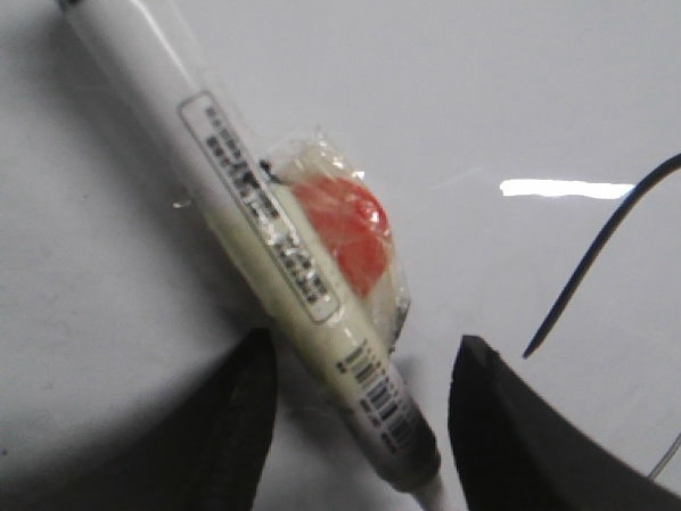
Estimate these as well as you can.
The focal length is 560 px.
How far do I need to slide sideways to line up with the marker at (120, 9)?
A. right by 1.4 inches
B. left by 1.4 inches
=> B
